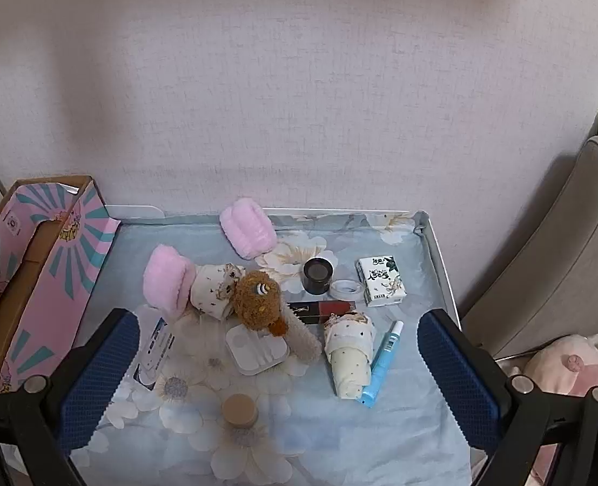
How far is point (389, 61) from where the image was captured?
28.4 cm

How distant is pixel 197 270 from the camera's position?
39.7 centimetres

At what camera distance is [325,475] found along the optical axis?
0.28 meters

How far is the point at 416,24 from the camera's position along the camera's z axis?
0.818 feet

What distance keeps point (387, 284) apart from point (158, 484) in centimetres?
35.5

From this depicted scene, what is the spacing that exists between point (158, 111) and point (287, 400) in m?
0.35

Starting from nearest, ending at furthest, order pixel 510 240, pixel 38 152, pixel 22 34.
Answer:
pixel 22 34, pixel 38 152, pixel 510 240

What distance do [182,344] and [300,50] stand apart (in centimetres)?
34.6

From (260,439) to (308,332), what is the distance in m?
0.13

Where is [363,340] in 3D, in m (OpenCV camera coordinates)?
(0.067, 0.102, 0.331)

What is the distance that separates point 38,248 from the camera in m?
0.41

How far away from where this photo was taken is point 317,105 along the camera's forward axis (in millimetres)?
327

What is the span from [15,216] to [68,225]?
0.543ft

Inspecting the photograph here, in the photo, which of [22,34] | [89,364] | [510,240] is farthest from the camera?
[510,240]

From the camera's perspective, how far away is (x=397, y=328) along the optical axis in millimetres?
370

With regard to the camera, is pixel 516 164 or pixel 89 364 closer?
pixel 89 364

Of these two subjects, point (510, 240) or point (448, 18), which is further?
point (510, 240)

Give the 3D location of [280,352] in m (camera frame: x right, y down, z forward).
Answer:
(-0.019, 0.120, 0.348)

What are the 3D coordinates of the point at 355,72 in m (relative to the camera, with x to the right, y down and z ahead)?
(0.059, -0.168, 0.295)

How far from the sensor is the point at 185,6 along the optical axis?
234 millimetres

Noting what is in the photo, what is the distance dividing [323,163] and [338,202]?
71 millimetres

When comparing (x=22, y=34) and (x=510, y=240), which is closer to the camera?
(x=22, y=34)

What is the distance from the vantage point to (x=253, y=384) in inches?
13.40
